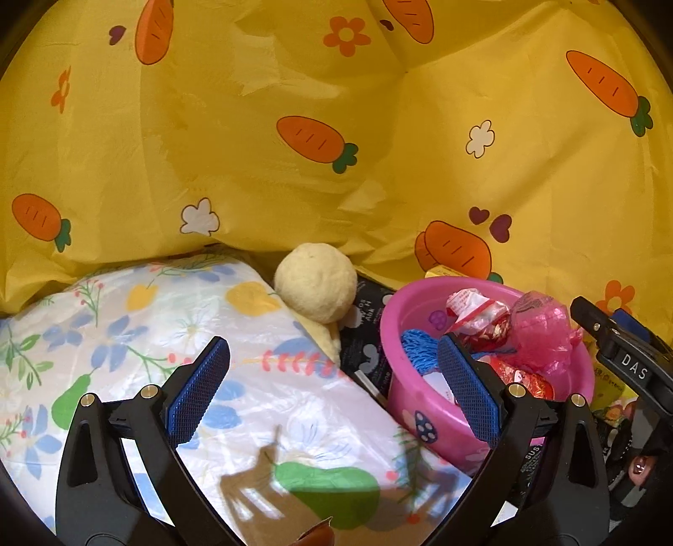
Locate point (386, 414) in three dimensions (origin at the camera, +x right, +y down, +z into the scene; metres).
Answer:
(0.050, 0.138, 0.209)

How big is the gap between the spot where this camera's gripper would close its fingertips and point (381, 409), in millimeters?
138

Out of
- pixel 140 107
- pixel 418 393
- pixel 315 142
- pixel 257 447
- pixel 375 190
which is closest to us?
pixel 418 393

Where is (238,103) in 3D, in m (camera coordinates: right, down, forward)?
(-0.162, -0.281, 0.352)

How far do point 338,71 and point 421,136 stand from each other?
20.2cm

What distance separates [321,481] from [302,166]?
1.579 feet

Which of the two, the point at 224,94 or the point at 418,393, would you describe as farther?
the point at 224,94

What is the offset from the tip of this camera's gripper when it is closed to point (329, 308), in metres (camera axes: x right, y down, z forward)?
(-0.006, 0.029, 0.273)

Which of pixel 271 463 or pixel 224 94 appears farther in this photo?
pixel 224 94

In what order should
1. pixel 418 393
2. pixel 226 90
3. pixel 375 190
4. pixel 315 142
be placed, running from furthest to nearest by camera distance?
pixel 375 190 > pixel 315 142 > pixel 226 90 > pixel 418 393

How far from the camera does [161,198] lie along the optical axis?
28.7 cm

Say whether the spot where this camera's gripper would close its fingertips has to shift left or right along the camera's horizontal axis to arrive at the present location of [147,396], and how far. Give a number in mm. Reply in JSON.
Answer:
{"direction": "left", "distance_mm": 61}

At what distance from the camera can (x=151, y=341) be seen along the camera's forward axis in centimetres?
24.9

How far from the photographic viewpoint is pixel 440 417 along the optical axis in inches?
5.23

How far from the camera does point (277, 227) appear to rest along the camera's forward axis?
1.497ft

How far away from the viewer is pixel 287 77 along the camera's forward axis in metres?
0.35

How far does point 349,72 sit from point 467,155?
26.2cm

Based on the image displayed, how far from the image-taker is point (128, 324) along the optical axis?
0.871ft

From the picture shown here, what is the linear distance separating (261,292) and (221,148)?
23.2 cm

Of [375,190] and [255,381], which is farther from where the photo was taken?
[375,190]

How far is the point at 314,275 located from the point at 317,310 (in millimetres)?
57

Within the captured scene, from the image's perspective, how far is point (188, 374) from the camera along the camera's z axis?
0.08 meters

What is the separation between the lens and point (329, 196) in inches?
20.27

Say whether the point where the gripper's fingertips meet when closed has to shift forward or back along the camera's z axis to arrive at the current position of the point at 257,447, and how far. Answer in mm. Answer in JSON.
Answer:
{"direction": "forward", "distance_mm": 40}

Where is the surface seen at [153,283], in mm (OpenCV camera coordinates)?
(-282, 24, 330)

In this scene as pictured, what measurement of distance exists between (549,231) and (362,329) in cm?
40.0

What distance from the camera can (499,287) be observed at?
0.29 meters
